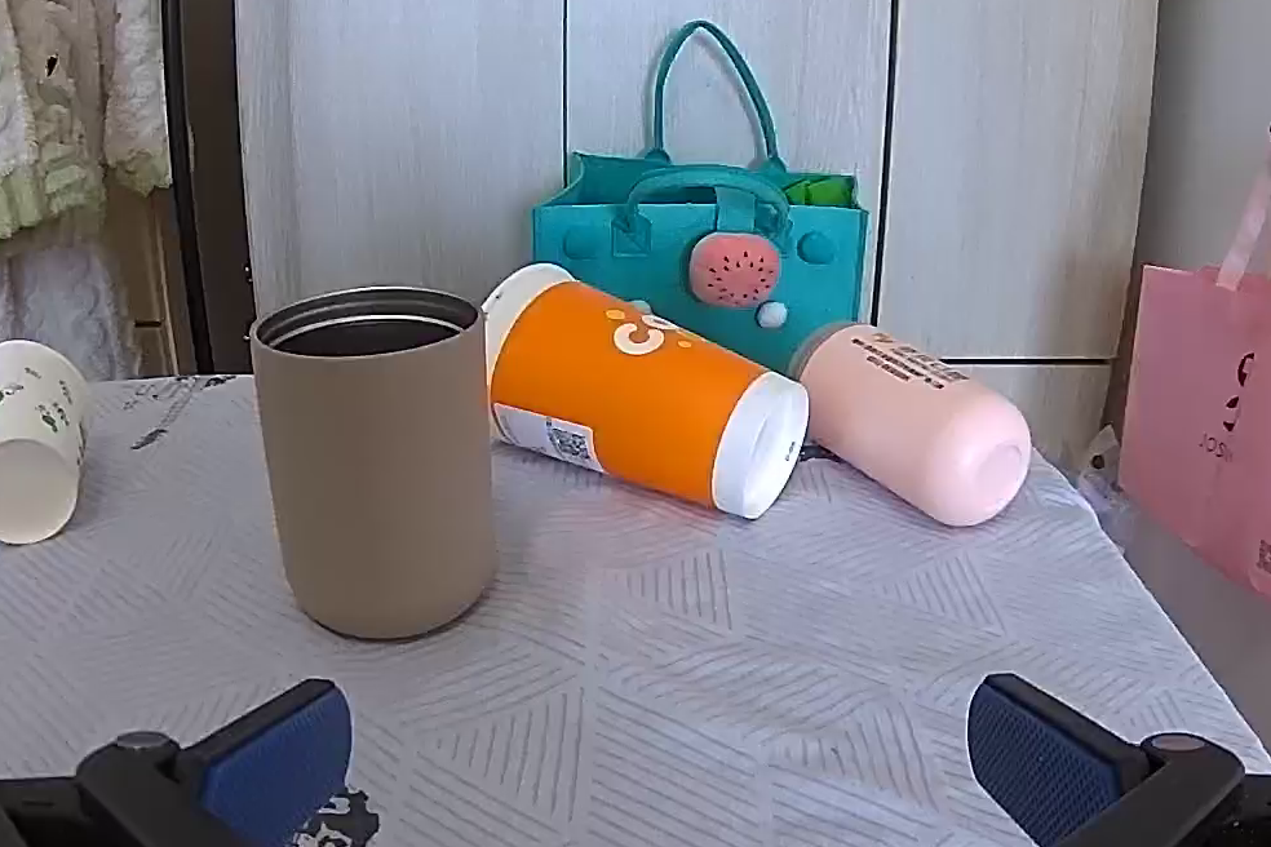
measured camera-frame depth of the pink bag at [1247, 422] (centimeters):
77
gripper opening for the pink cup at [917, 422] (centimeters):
6
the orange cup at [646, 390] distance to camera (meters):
0.38
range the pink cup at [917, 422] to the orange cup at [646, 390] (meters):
0.11
